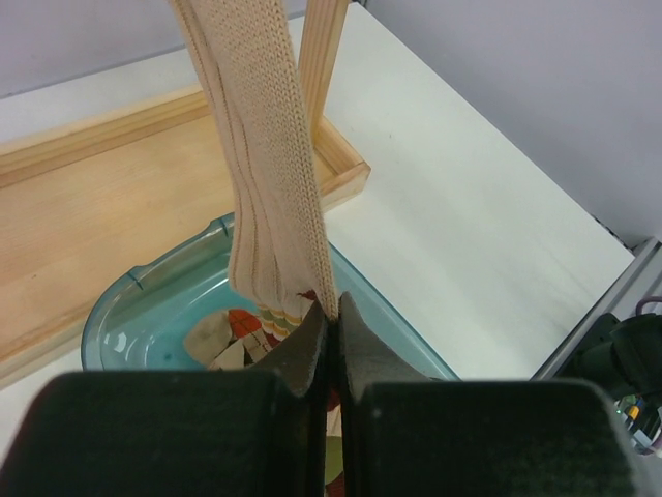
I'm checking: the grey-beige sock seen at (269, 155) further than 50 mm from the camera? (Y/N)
Y
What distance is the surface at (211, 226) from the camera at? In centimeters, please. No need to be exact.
Around 41 cm
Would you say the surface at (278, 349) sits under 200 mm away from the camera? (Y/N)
Y
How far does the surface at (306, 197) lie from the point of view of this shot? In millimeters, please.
Around 112 mm
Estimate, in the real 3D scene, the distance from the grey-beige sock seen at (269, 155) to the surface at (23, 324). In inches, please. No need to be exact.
Around 17 in
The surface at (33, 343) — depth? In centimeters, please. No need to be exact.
Around 36 cm
